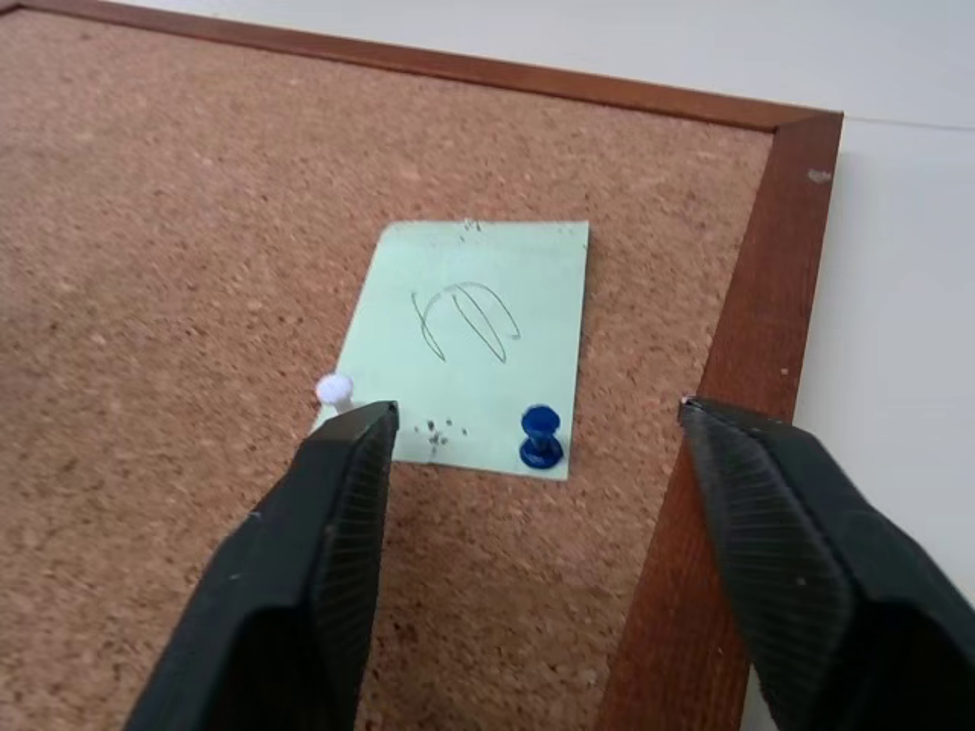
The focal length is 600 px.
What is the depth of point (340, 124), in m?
0.201
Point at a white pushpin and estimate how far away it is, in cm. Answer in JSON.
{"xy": [332, 389], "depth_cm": 11.0}
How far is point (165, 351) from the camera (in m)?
0.134
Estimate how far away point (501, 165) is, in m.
0.179
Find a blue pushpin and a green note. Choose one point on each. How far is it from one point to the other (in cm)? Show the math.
Blue pushpin: pixel (540, 450), depth: about 11.0 cm
Green note: pixel (462, 335), depth: about 13.2 cm
Offset across the image: about 2.7 cm
Depth offset = 13.2 - 11.0 = 2.2 cm
Total distance = sqrt(offset across the image^2 + depth offset^2) = sqrt(2.7^2 + 2.2^2) = 3.5 cm
